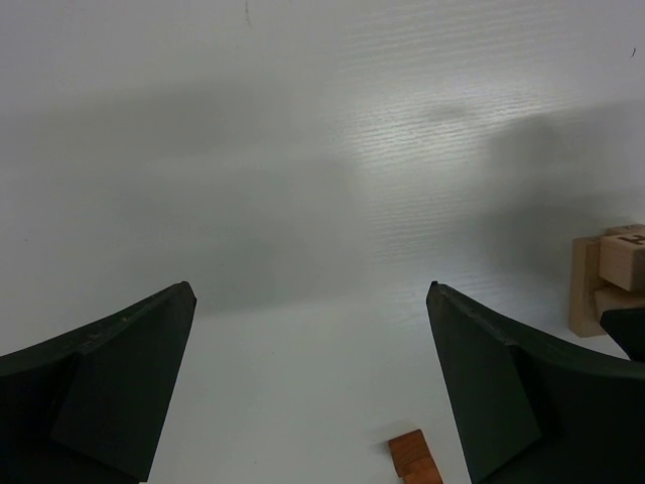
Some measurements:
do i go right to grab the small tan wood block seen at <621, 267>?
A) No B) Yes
B
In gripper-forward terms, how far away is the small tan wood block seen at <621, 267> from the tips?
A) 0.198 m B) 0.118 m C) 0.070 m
C
